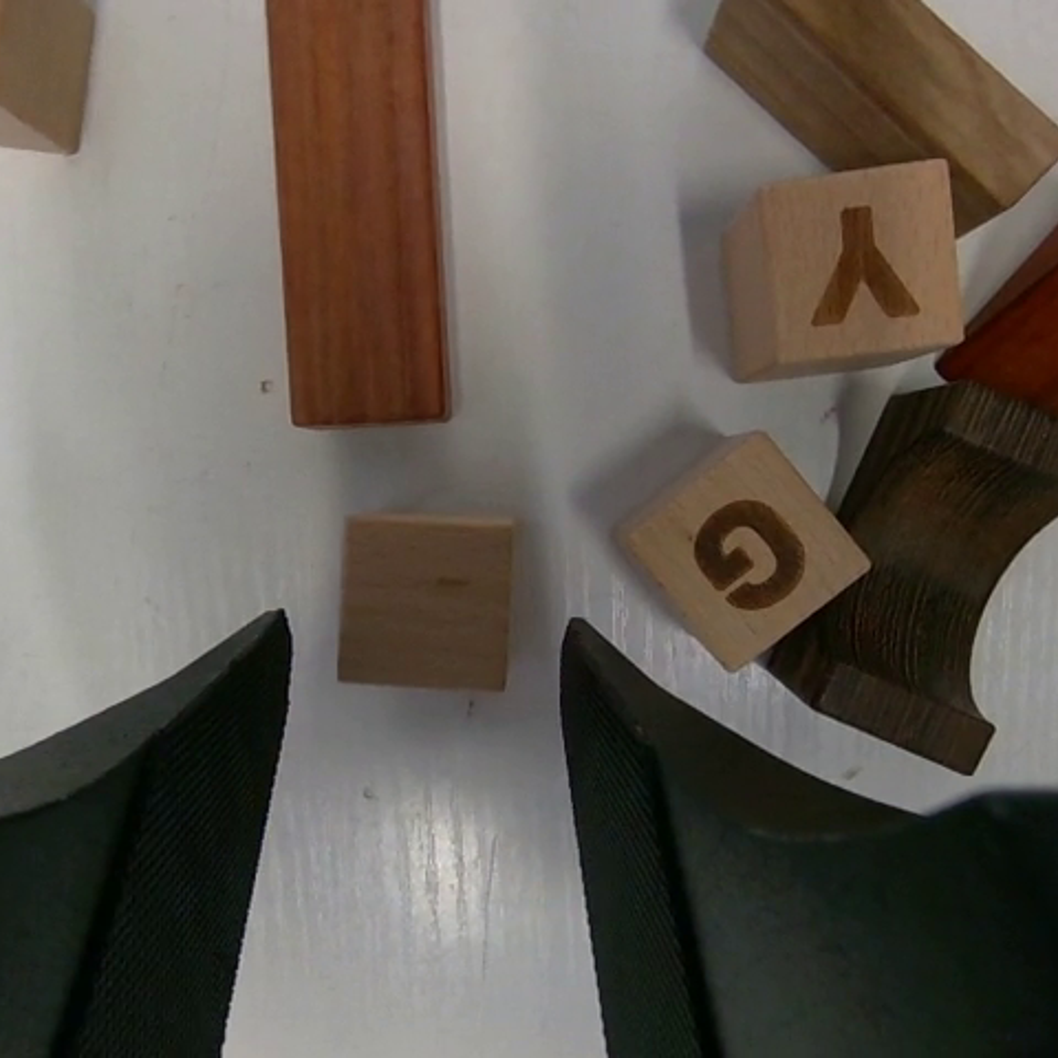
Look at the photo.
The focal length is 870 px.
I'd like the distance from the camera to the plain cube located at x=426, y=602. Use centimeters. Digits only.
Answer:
14.9
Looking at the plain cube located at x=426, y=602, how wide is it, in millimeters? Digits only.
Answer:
29
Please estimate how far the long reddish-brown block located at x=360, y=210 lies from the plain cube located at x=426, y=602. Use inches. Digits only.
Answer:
2.9
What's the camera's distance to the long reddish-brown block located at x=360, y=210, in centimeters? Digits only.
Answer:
16.0
